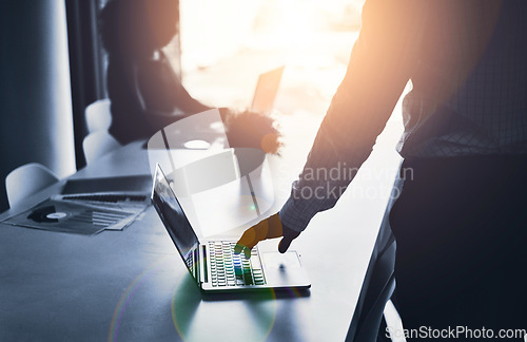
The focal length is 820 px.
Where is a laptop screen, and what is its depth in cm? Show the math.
Location: (175, 221)
Edges: (156, 166), (197, 276)
Size in pixels = √((197 − 156)² + (276 − 166)²) = 117 px
Real size ≈ 23.3 cm
Depth = focal length × real size ÷ size in pixels = 820 × 23.3 ÷ 117 = 163.3 cm
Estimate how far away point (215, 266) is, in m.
1.634
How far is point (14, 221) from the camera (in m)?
1.922
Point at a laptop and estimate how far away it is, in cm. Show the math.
Location: (220, 252)
Edges: (151, 197), (305, 288)
Size in pixels = √((305 − 151)² + (288 − 197)²) = 179 px
Real size ≈ 35.6 cm
Depth = focal length × real size ÷ size in pixels = 820 × 35.6 ÷ 179 = 163.1 cm
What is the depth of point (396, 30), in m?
1.406
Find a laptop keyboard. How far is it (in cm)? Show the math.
Location: (233, 266)
Edges: (209, 251), (265, 281)
Size in pixels = √((265 − 209)² + (281 − 251)²) = 64 px
Real size ≈ 12.6 cm
Depth = focal length × real size ÷ size in pixels = 820 × 12.6 ÷ 64 = 161.4 cm
